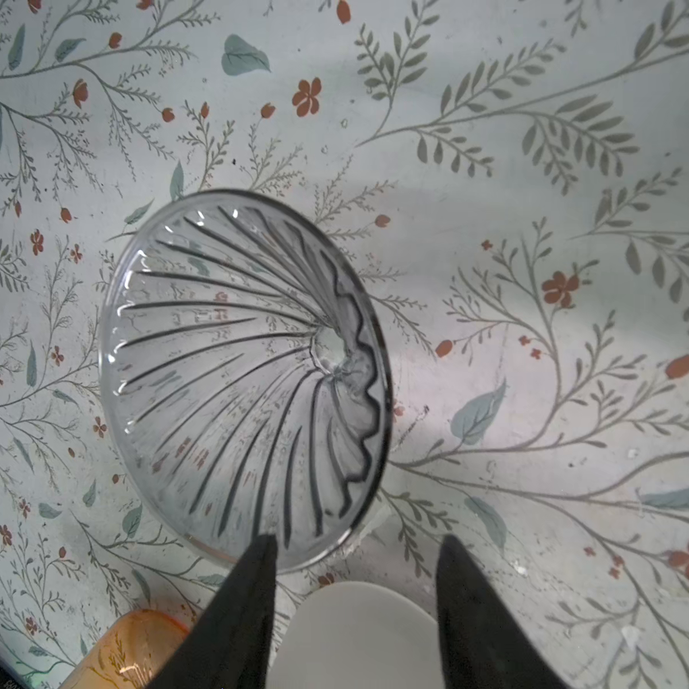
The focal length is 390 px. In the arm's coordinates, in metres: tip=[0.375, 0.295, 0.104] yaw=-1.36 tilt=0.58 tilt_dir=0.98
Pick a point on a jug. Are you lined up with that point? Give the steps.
Jug: pixel (141, 645)
Going straight down, the gripper lands at: (435, 440)
Error right in the image ≈ -0.191 m
Error up in the image ≈ -0.151 m
Image right, in the arm's axes = (cos(yaw), sin(yaw)) = (cos(-1.36), sin(-1.36)) = (0.209, -0.978)
Image up, in the arm's axes = (-sin(yaw), cos(yaw)) = (0.978, 0.209)
Move = error right · image right + error up · image up = -0.191 · (0.209, -0.978) + (-0.151) · (0.978, 0.209) = (-0.188, 0.155) m
Target = tip + move = (0.375, 0.295) + (-0.188, 0.155) = (0.187, 0.450) m
Length of the move = √((-0.188)² + 0.155²) = 0.244 m
Lined up (within 0.02 m)? 0.244 ≥ 0.02, so no
